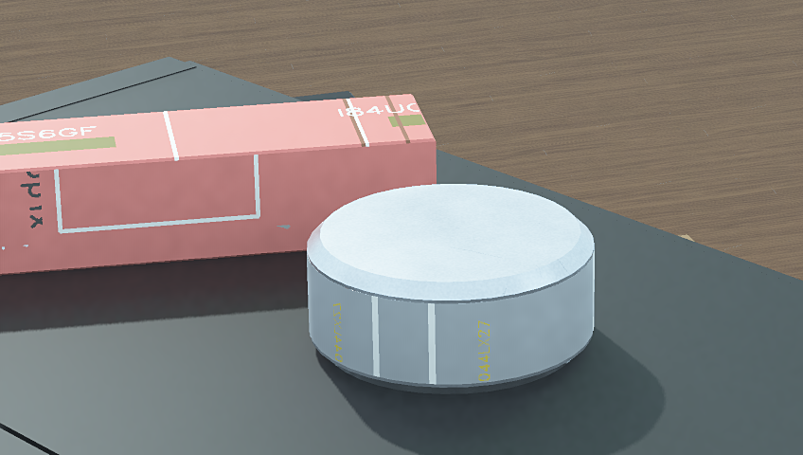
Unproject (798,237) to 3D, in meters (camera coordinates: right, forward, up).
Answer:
(0.546, 3.910, -0.014)

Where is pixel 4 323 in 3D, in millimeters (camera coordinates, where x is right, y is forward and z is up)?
(-121, 870, -29)

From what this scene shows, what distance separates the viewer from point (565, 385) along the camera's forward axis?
0.821 meters

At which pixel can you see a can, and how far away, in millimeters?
(451, 288), 803 millimeters

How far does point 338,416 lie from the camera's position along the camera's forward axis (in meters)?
0.805

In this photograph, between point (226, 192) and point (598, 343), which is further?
point (226, 192)

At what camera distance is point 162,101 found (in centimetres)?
105.6

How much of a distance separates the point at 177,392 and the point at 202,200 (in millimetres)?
102

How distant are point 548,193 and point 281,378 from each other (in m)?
0.167

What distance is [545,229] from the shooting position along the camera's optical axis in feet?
2.752

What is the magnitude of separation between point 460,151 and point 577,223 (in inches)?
134.20

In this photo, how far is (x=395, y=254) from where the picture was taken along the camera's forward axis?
823 millimetres

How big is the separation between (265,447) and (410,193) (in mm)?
115

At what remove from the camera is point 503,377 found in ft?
2.668

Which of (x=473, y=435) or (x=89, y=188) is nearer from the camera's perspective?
(x=473, y=435)

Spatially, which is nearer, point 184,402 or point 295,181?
point 184,402

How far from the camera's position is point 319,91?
14.806 feet

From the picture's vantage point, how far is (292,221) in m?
0.913
